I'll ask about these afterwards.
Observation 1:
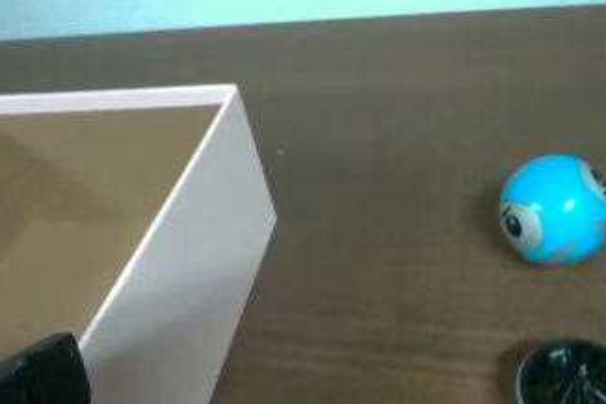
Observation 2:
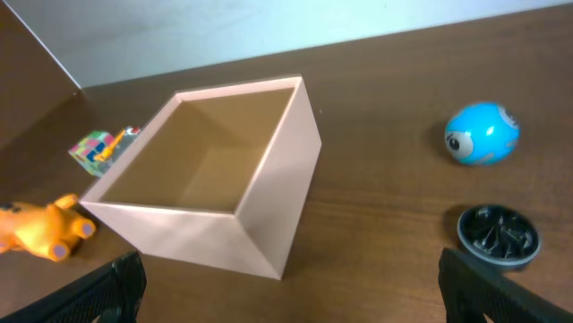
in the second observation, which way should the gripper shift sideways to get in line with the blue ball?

right

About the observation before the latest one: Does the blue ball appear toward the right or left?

right

